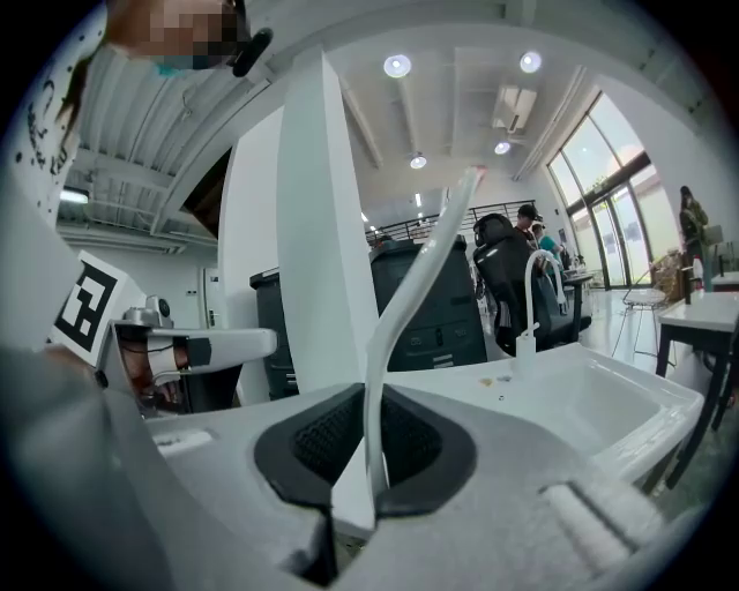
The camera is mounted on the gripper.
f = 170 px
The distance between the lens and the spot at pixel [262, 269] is 1.19 meters.
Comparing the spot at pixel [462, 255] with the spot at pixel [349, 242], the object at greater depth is the spot at pixel [462, 255].
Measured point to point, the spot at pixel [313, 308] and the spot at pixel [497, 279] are 1.03 meters apart.
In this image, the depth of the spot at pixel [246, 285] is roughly 1.04 meters.
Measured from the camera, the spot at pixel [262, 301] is 0.92 meters away.
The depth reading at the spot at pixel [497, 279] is 0.91 meters.
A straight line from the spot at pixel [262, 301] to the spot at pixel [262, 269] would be 0.40 meters long.
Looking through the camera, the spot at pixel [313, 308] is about 0.43 meters away.
